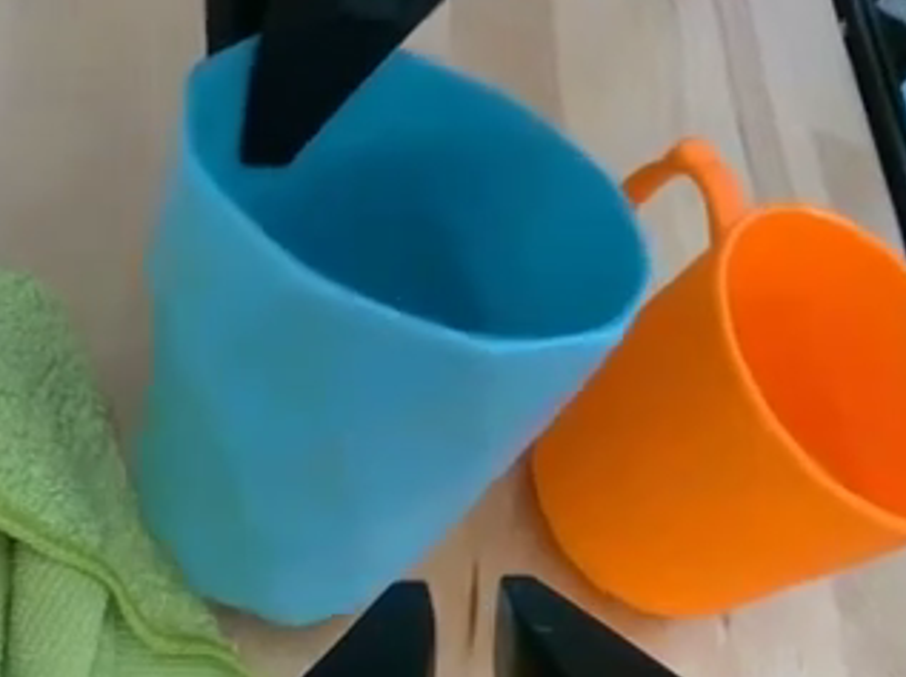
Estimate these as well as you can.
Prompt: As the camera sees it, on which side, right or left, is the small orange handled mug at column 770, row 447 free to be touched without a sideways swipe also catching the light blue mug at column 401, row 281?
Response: right

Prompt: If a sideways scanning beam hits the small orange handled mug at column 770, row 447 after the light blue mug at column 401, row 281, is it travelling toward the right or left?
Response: right

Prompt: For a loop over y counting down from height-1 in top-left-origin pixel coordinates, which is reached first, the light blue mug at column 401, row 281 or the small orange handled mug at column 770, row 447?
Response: the small orange handled mug

